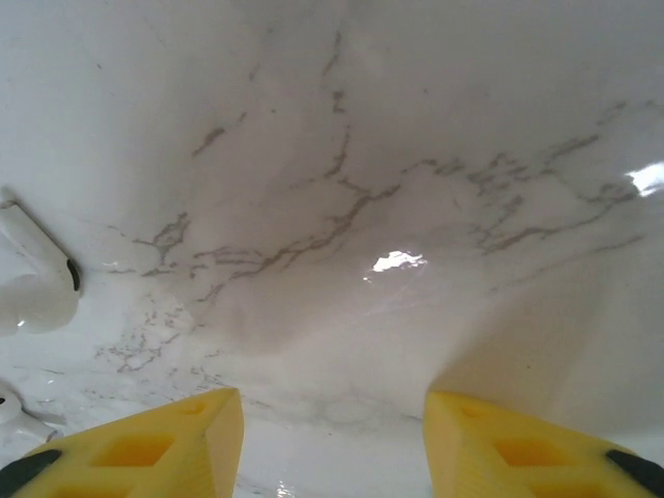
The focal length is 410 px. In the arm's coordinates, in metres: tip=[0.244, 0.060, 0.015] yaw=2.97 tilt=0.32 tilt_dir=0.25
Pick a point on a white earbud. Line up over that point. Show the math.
White earbud: at (39, 301)
Spot straight below the gripper: (344, 385)
Offset right in the picture ≈ -0.071 m
Offset up in the picture ≈ 0.019 m
Picture right, in the arm's axes = (cos(yaw), sin(yaw)) = (cos(2.97), sin(2.97)) = (-0.985, 0.171)
Picture up, in the arm's axes = (-sin(yaw), cos(yaw)) = (-0.171, -0.985)
Move = offset right × picture right + offset up × picture up = -0.071 × (-0.985, 0.171) + 0.019 × (-0.171, -0.985) = (0.067, -0.031) m
New position = tip + move = (0.244, 0.060) + (0.067, -0.031) = (0.311, 0.029) m
Length of the move = √(0.067² + (-0.031)²) = 0.074 m
Lined up before moving (within 0.02 m)? 0.074 ≥ 0.02, so no
